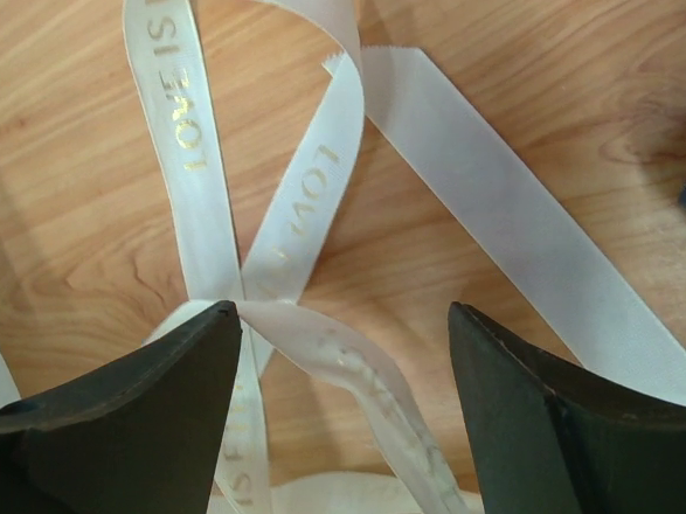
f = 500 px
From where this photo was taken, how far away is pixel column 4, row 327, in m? 0.236
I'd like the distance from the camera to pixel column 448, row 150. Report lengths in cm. 14.3
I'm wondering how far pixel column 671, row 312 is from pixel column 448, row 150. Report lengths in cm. 7.3
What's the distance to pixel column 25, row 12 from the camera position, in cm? 19.4
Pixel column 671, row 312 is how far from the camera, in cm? 12.9
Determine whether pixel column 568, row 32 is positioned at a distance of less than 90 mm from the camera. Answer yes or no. No.
